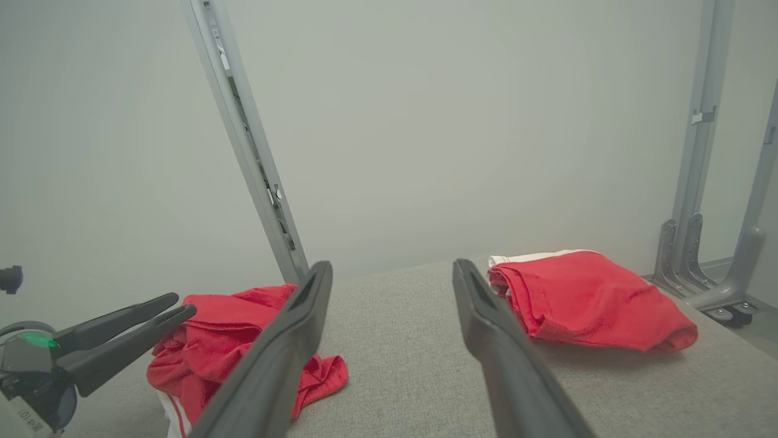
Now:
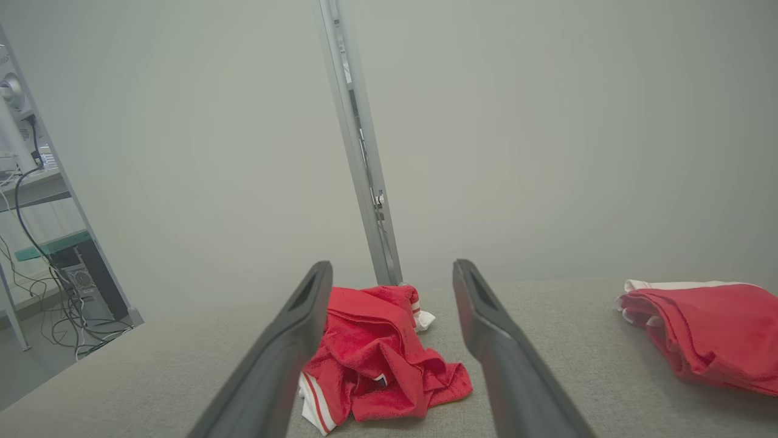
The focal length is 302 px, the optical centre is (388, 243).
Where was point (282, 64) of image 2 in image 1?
[145, 46]
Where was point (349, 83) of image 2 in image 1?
[227, 69]
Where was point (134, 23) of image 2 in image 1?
out of view
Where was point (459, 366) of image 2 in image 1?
[337, 359]
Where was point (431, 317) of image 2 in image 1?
hidden
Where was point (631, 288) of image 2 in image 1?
[493, 263]
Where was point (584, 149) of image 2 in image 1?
[466, 138]
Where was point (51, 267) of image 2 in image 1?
out of view
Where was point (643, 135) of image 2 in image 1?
[514, 124]
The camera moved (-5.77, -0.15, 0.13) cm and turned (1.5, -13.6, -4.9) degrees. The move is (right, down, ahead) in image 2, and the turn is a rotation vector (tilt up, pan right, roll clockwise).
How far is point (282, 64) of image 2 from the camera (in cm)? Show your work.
Match in image 1: (145, 46)
Lens distortion: too large to triangulate
Depth by eye ≈ 67.8 cm
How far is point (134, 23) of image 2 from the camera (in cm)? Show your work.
Match in image 1: out of view, so can't triangulate
Depth by eye ≈ 70.7 cm
